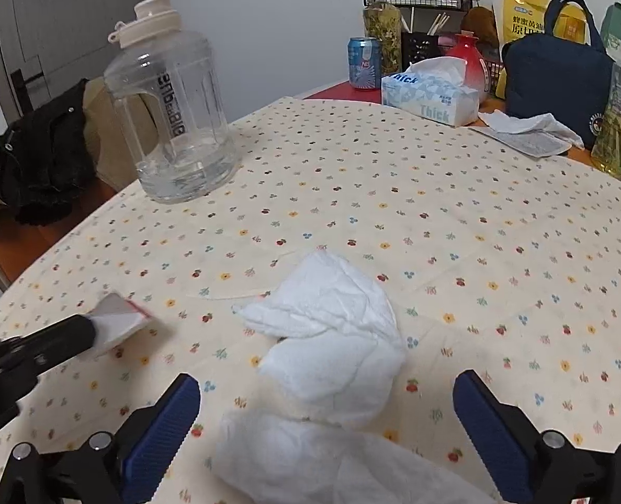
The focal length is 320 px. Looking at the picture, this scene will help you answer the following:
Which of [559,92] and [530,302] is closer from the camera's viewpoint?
[530,302]

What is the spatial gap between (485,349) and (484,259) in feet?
0.266

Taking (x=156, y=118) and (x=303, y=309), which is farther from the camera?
(x=156, y=118)

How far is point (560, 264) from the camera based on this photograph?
20.9 cm

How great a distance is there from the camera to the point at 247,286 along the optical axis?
0.750ft

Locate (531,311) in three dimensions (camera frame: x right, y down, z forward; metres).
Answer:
(0.154, 0.038, 0.182)

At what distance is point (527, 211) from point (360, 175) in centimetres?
17.6

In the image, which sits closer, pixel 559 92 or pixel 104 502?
pixel 104 502

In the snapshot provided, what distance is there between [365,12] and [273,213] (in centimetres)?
59.9

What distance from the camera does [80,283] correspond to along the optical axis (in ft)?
0.847

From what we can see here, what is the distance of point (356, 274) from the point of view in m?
0.175

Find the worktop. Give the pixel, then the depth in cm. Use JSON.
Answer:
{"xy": [508, 217], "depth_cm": 25.8}

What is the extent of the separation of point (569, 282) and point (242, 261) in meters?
0.266

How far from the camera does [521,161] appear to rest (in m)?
0.337

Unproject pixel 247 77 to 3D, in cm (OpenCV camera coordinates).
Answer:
(-26.2, -71.6, 115.8)

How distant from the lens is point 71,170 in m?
0.472

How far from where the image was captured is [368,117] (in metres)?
0.456

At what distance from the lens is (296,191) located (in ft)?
1.037
